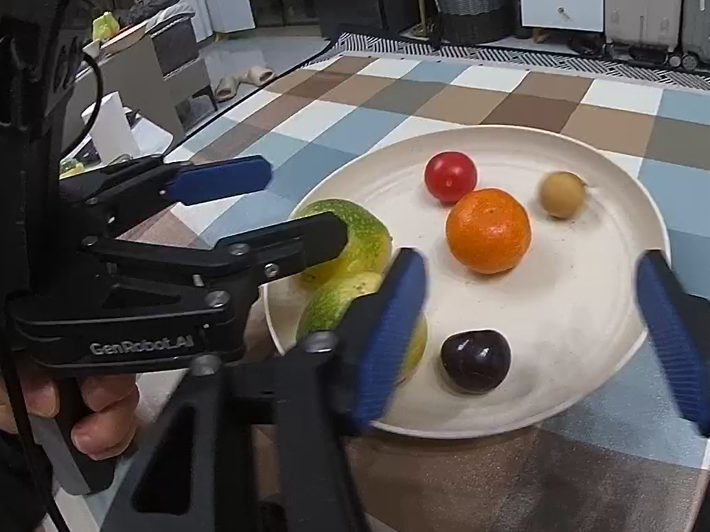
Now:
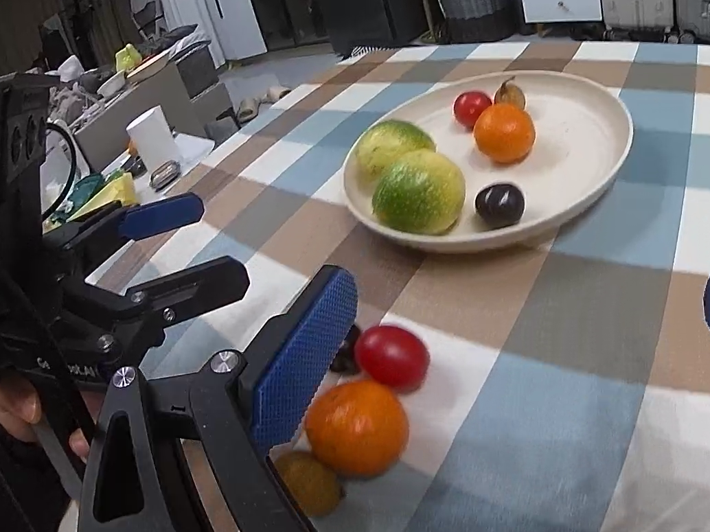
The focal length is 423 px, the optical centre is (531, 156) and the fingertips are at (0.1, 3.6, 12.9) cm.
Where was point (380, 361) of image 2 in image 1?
out of view
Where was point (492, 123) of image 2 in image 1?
[473, 223]
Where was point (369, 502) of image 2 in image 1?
out of view
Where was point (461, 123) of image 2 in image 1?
[433, 194]
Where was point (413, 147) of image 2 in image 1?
[359, 264]
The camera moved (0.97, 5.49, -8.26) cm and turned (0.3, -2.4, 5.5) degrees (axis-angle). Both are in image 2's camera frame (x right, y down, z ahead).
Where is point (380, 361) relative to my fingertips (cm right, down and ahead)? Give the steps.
In image 1: out of view, so can't triangulate
Depth: about 14.7 cm
Right of the camera: about -6.0 cm
Down from the camera: about 8.2 cm
Offset = (right, down, depth) - fingertips = (-6.0, 8.2, 14.7) - (0.1, 3.6, 12.9) = (-6.1, 4.6, 1.8) cm
Is that point where the fingertips would close? no
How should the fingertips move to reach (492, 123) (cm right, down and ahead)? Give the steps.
In image 1: (473, 223)
Lens distortion: small
Corrected for the turn = (473, 223) rotated by (-0.3, 2.4, -5.5) degrees = (498, 229)
Shift in y = 229 - 123 = 106 px
Pixels from centre = 229 - 156 = 73 px
Depth = (focal length * move down - pixels from centre * move ahead) / shift = (423 * 5.49 - 73 * (-8.26)) / 106 = (2322.27 - (-602.98)) / 106 = 2925.25 / 106 = 27.6 cm
Right of the camera = (x - centre x) * depth / focal length = (492 - 531) * 27.6 / 423 = -2.5 cm
Down from the camera = (y - centre y) * depth / focal length = (123 - 156) * 27.6 / 423 = -2.2 cm
Offset = (right, down, depth) - fingertips = (-2.5, -2.2, 27.6) - (0.1, 3.6, 12.9) = (-2.6, -5.8, 14.7) cm
Is that point where the fingertips would close? no
